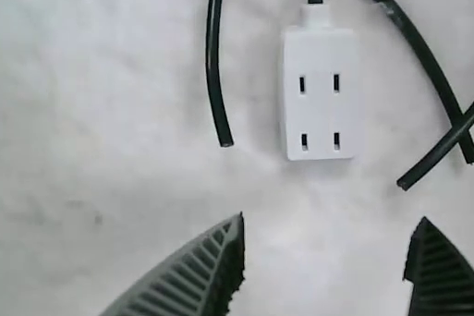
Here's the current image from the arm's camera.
How long is the white two-prong plug in reality? Report lengths in m. Round it. Answer in JSON.
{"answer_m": 0.06}

Any idea how wide the white two-prong plug is? Report lengths in m. Round it. Answer in JSON.
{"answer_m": 0.03}

From the camera, how far is the white two-prong plug? Report lengths in m. Round it. Answer in JSON.
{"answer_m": 0.17}

